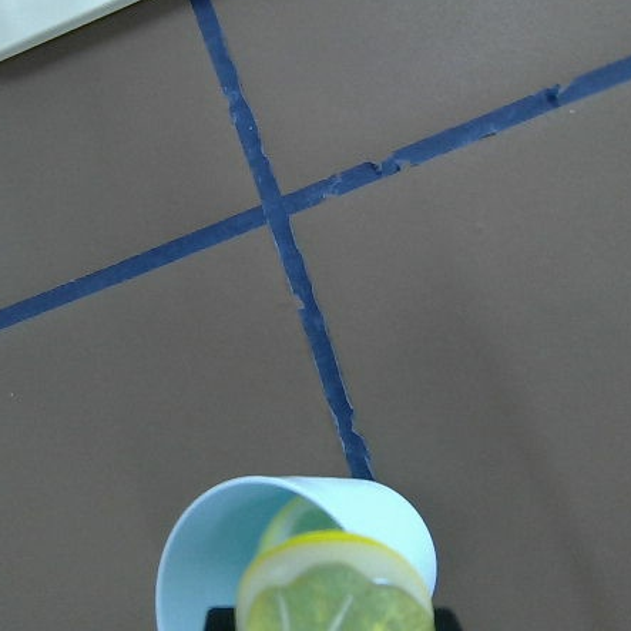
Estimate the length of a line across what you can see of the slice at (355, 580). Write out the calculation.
Actual span ≈ 4.0 cm
Endpoints: (242, 580), (422, 580)
Span in pixels = 422 - 242 = 180 px
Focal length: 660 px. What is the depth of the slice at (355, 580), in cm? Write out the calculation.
Distance from the camera = focal length · actual span / span in pixels = 660 · 4.0 / 180 = 14.7 cm
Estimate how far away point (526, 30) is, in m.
0.287
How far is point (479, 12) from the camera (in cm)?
29.4
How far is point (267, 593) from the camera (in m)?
0.141
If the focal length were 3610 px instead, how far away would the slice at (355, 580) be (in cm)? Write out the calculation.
Distance from the camera = focal length · actual span / span in pixels = 3610 · 4.0 / 180 = 80.2 cm
